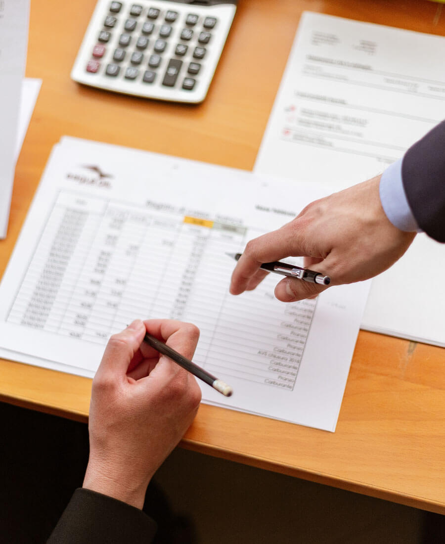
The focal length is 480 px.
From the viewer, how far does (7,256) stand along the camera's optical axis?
2.18ft

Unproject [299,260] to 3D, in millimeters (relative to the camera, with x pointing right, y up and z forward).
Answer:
(100, 14, 621)

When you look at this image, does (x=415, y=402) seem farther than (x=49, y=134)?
No

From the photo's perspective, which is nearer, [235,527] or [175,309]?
[175,309]

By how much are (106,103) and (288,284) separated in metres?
0.42

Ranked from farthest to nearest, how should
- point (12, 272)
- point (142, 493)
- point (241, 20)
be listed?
point (241, 20), point (12, 272), point (142, 493)

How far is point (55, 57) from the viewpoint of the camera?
78 cm

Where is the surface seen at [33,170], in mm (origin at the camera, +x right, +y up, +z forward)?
(-278, 150, 712)

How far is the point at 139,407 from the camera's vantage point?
1.71 ft

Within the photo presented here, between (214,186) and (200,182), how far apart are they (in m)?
0.02

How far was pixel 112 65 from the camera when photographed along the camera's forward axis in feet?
2.41

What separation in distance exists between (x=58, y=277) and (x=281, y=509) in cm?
53

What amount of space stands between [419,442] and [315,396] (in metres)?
0.12

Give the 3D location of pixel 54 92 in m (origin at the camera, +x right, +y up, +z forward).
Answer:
(-0.26, 0.28, 0.75)

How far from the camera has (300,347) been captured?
589 millimetres

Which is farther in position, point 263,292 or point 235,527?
point 235,527

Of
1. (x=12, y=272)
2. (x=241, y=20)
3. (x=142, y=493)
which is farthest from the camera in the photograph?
(x=241, y=20)

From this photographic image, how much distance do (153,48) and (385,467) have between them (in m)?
0.66

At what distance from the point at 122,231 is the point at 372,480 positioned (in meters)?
0.44

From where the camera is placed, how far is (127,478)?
1.74 ft

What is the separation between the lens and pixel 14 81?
645 mm

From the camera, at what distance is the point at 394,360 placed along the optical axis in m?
0.58

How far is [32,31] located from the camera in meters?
0.79
